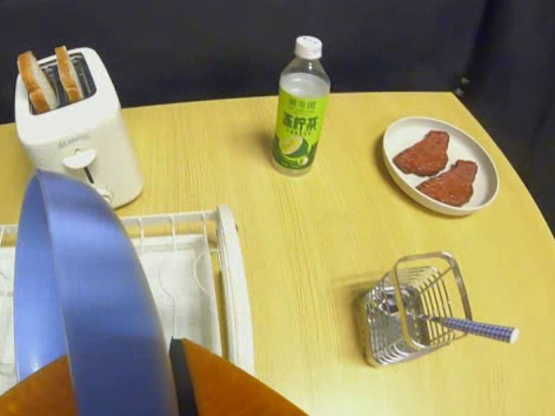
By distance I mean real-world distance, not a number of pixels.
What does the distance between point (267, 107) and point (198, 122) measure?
5.01 inches

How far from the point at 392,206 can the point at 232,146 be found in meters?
0.26

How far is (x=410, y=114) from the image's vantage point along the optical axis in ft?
2.24

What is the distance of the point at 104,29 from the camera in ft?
1.74

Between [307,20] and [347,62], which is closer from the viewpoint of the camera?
[307,20]

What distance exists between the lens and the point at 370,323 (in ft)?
1.28

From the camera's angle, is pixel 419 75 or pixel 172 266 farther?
pixel 419 75

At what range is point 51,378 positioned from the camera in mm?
95

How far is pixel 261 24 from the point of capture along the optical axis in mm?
622

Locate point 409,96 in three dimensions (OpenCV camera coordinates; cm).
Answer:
(28.4, -24.3, 72.5)

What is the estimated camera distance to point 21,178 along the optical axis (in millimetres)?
471

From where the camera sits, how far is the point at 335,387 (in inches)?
14.20

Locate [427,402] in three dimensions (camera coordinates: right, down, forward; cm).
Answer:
(18.8, 23.7, 35.1)

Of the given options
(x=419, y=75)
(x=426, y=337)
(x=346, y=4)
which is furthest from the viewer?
(x=419, y=75)

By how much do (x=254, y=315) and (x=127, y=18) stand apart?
0.55 metres

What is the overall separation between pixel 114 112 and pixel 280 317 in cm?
30.9

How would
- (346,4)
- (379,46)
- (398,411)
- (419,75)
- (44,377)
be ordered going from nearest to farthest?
(44,377) < (398,411) < (346,4) < (379,46) < (419,75)

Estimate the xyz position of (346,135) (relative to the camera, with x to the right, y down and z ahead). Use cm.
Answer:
(11.8, -13.1, 61.9)

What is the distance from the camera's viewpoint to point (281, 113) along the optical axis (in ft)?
1.55

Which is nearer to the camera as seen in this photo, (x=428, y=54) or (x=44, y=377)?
(x=44, y=377)

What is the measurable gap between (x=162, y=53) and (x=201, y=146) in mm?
224

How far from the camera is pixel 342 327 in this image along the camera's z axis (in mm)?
408

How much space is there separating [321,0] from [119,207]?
0.55m
